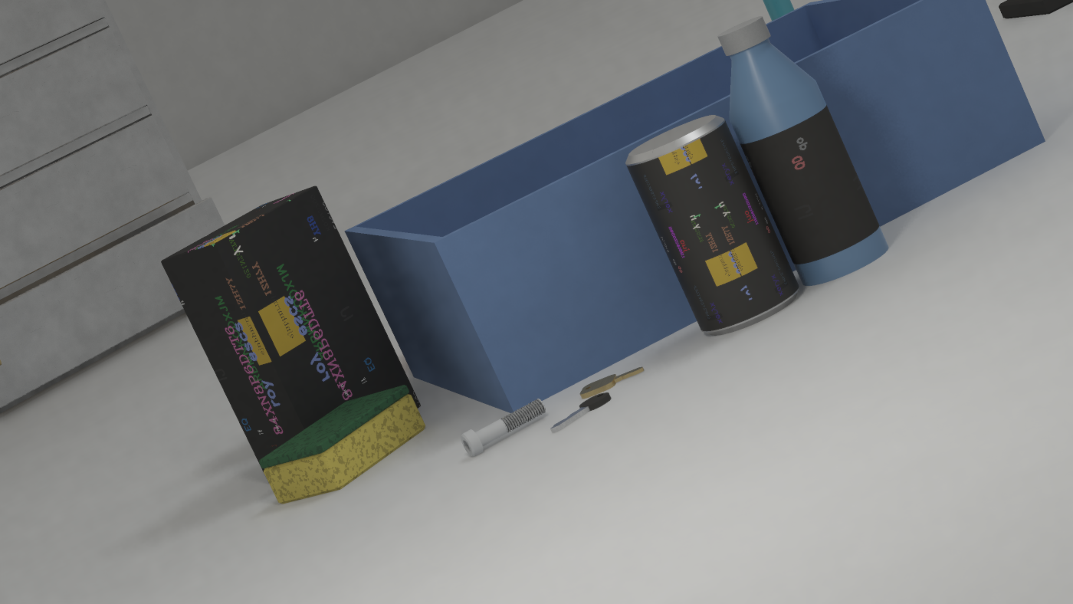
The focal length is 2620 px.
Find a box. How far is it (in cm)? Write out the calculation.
Position in the image: (283, 318)
Edges: (236, 219), (328, 412)
Span in pixels = √((328 − 236)² + (412 − 219)²) = 214 px
Actual span ≈ 14.3 cm
Depth = focal length × actual span / span in pixels = 2620 × 14.3 / 214 = 175.1 cm
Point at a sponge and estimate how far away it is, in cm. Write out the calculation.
Position in the image: (342, 444)
Edges: (273, 492), (412, 398)
Span in pixels = √((412 − 273)² + (492 − 398)²) = 168 px
Actual span ≈ 10.9 cm
Depth = focal length × actual span / span in pixels = 2620 × 10.9 / 168 = 170.0 cm
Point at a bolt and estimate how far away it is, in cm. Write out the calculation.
Position in the image: (500, 427)
Edges: (464, 447), (544, 407)
Span in pixels = √((544 − 464)² + (447 − 407)²) = 89 px
Actual span ≈ 5.6 cm
Depth = focal length × actual span / span in pixels = 2620 × 5.6 / 89 = 164.9 cm
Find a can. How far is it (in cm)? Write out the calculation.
Position in the image: (713, 225)
Edges: (669, 130), (757, 322)
Span in pixels = √((757 − 669)² + (322 − 130)²) = 211 px
Actual span ≈ 12.8 cm
Depth = focal length × actual span / span in pixels = 2620 × 12.8 / 211 = 158.9 cm
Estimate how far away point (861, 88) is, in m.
1.690
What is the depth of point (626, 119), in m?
1.955
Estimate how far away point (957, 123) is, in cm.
170.8
